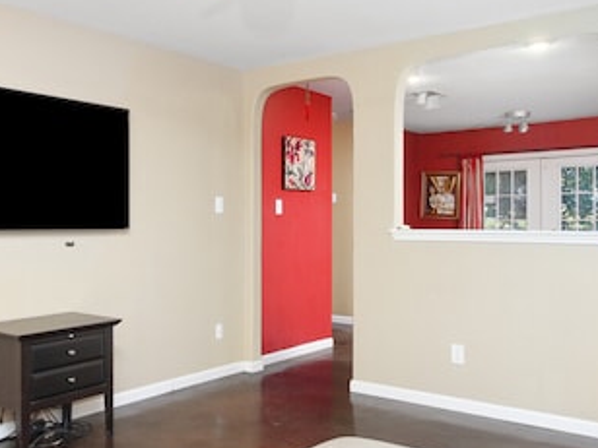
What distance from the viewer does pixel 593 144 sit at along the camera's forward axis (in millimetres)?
8065

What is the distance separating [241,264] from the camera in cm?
529

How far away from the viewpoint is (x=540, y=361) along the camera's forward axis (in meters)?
4.06

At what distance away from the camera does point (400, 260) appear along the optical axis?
4.59 meters

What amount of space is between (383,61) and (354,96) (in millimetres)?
313

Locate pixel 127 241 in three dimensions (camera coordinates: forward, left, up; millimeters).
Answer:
(4311, 1164, -118)

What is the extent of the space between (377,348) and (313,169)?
2.09 metres

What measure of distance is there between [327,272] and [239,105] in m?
1.99

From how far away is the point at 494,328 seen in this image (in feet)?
13.9

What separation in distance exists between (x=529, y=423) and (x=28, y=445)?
2876 millimetres

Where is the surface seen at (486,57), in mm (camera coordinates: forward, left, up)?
(5215, -1426, 1287)

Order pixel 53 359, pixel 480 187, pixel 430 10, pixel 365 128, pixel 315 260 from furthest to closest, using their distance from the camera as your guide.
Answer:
pixel 480 187 > pixel 315 260 > pixel 365 128 > pixel 430 10 > pixel 53 359

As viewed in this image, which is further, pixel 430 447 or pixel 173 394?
pixel 173 394

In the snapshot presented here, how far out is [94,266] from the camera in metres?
4.09

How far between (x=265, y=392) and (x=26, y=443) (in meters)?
1.87

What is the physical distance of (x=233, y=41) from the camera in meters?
4.43

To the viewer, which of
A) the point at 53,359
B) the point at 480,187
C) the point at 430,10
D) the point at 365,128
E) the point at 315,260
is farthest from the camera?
the point at 480,187

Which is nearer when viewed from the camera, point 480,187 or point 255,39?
point 255,39

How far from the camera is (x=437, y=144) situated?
9.17 m

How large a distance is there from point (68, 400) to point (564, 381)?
2.83 metres

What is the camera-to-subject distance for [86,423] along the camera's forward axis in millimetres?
3807

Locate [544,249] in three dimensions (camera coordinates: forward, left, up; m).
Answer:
(4.06, -1.45, -0.15)
